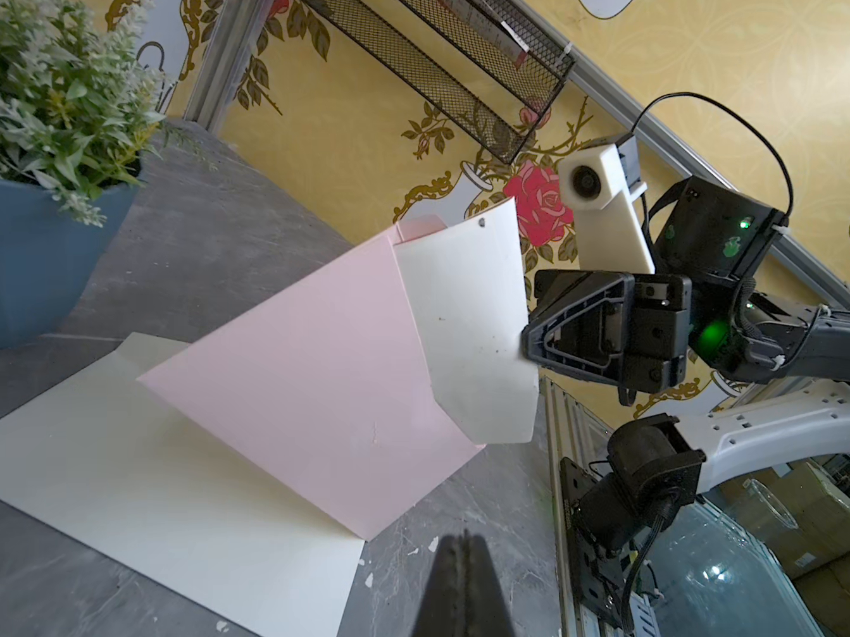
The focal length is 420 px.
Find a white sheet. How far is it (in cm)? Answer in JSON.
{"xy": [94, 458], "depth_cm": 24.6}
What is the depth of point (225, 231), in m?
0.501
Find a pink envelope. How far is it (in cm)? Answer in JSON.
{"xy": [306, 382], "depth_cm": 22.4}
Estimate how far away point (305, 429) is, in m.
0.239
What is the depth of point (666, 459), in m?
0.419
